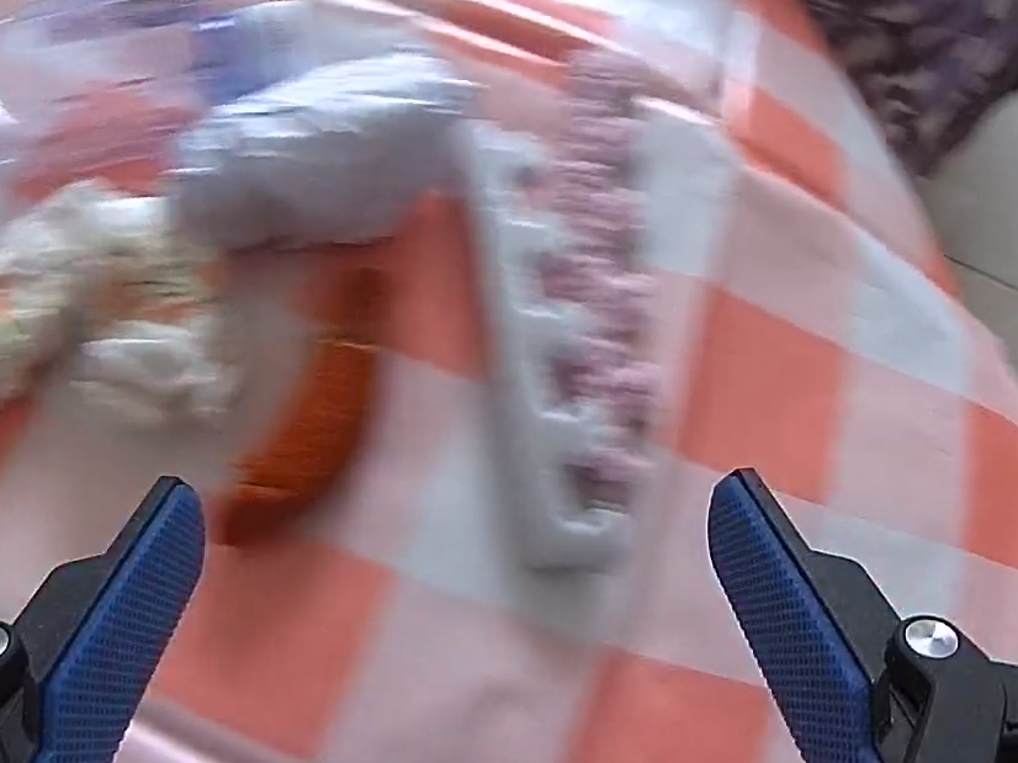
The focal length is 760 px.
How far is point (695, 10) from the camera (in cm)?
30.8
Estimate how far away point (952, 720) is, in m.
0.056
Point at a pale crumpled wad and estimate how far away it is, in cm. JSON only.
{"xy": [325, 153], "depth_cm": 19.4}
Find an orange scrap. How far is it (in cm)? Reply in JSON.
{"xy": [313, 424], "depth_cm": 18.2}
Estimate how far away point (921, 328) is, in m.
0.238
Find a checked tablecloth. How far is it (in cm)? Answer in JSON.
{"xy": [350, 708], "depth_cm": 16.7}
